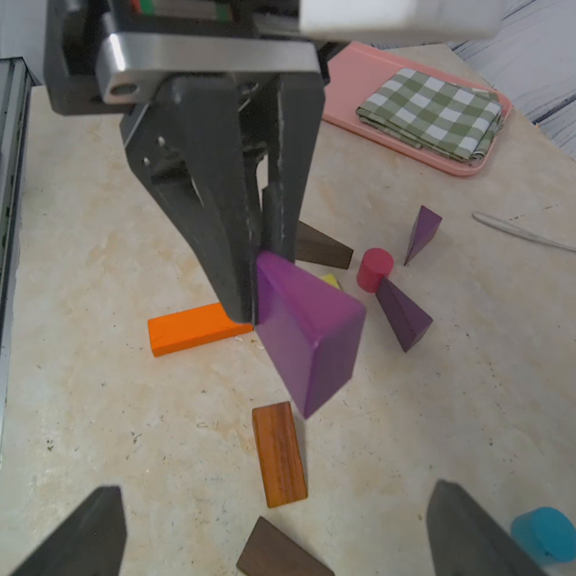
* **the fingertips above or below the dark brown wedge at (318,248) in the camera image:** below
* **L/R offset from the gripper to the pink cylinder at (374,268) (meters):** right 0.085
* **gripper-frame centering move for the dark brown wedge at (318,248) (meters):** right 0.035 / down 0.072
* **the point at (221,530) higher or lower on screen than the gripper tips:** lower
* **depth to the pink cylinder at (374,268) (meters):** 0.368
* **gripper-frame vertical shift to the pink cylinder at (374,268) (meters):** down 0.077
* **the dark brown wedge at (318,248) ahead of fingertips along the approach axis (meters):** 0.298
